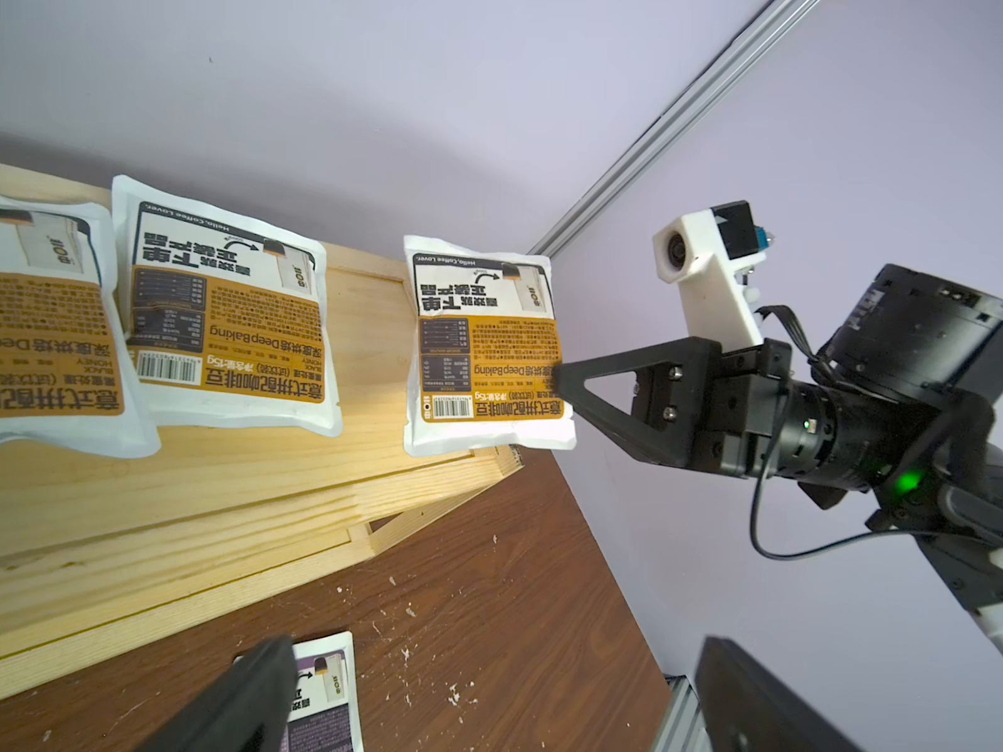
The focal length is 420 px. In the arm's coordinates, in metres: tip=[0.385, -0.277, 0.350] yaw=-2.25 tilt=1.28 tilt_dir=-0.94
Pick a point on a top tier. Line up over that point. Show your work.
Top tier: pixel (79, 495)
Spot straight below the gripper: (175, 746)
Gap right in the picture ~ -0.093 m
Gap up in the picture ~ 0.052 m
Picture right, in the arm's axes = (cos(yaw), sin(yaw)) = (cos(-2.25), sin(-2.25)) = (-0.628, -0.778)
Picture up, in the arm's axes = (-sin(yaw), cos(yaw)) = (0.778, -0.628)
Move = gap right * picture right + gap up * picture up = -0.093 * (-0.628, -0.778) + 0.052 * (0.778, -0.628) = (0.099, 0.040) m
New position = tip + move = (0.385, -0.277) + (0.099, 0.040) = (0.484, -0.237) m
Distance to move = sqrt(0.099**2 + 0.040**2) = 0.107 m
Lined up before moving (within 0.02 m)? 0.107 >= 0.02, so no
